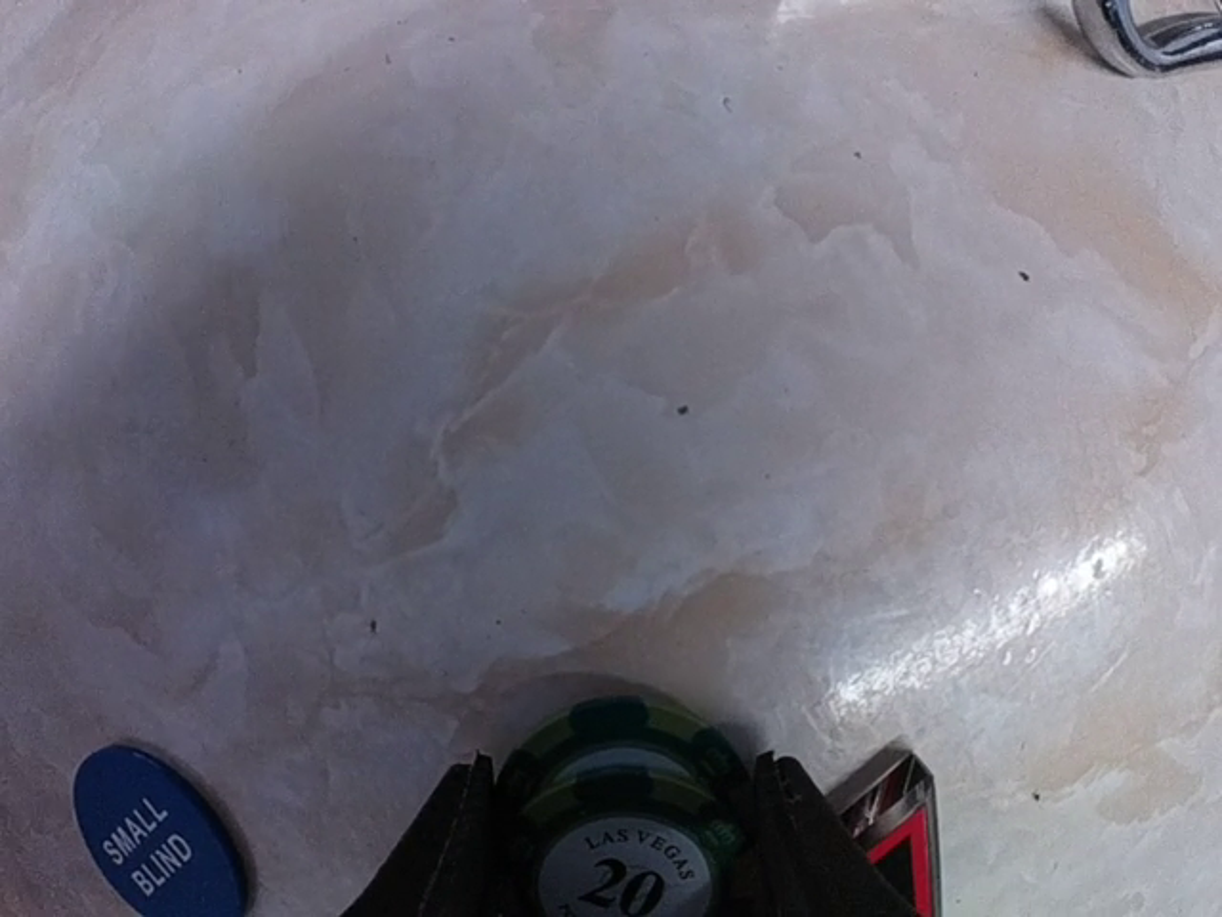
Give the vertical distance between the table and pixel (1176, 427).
approximately 0 millimetres
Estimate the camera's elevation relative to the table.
approximately 100 millimetres
